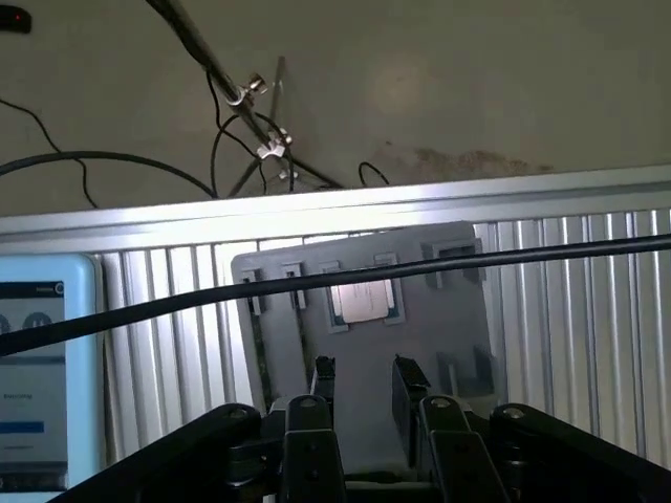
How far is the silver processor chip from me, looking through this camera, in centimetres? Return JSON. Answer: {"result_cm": 33.4}
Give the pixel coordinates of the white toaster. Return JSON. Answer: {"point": null}
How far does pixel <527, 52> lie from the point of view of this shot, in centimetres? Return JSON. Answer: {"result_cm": 121.0}
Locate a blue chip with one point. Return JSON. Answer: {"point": null}
